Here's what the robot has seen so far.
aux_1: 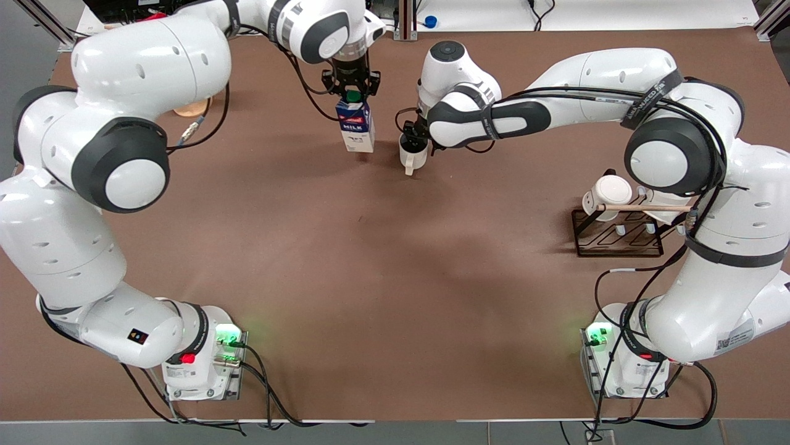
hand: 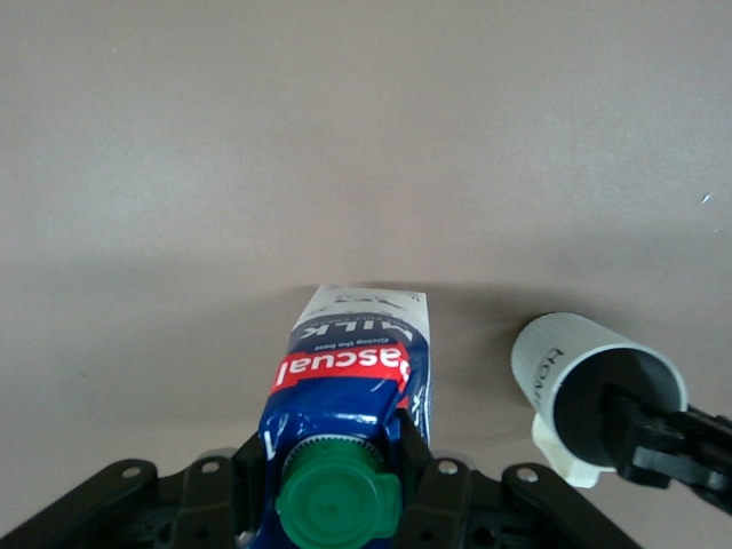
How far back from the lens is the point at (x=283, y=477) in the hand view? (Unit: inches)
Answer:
The depth is 5.1 in.
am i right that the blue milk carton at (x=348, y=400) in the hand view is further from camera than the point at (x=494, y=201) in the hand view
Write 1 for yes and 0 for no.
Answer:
0
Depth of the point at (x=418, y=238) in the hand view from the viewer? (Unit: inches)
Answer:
Estimated at 13.8 in.
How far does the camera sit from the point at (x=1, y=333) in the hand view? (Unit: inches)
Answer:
About 15.0 in from the camera.
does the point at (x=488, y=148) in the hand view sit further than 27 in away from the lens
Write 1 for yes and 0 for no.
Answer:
0
